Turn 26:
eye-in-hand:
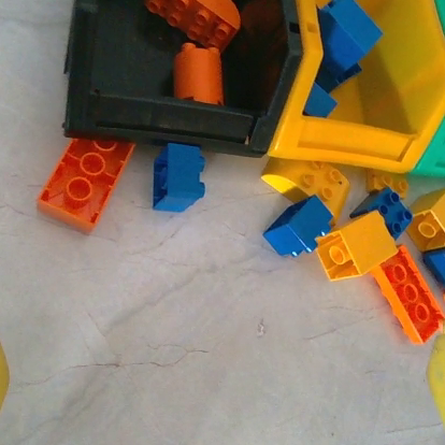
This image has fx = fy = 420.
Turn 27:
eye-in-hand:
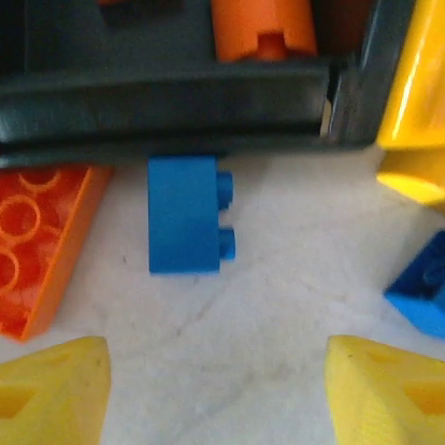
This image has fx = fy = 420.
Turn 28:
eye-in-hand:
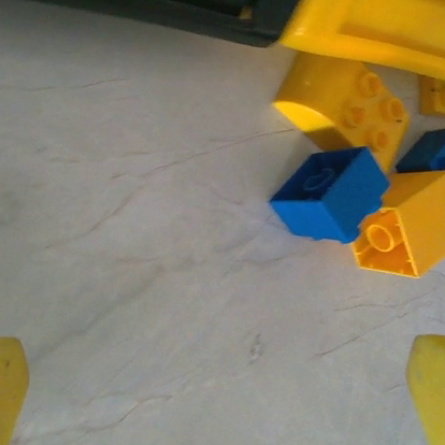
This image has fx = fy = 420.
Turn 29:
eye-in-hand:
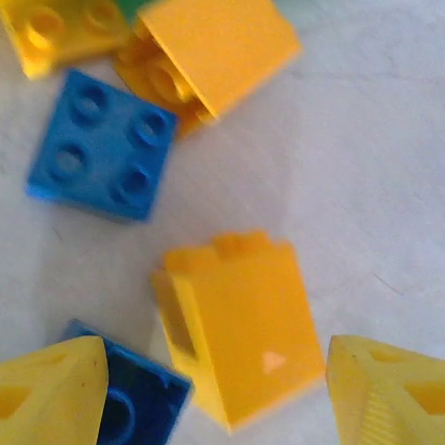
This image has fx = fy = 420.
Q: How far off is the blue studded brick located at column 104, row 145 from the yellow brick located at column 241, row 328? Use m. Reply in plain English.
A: The direct distance between the yellow brick located at column 241, row 328 and the blue studded brick located at column 104, row 145 works out to 0.057 metres.
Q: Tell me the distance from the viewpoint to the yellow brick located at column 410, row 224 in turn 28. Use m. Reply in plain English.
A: From where the picture was taken, the yellow brick located at column 410, row 224 in turn 28 is about 0.165 metres away.
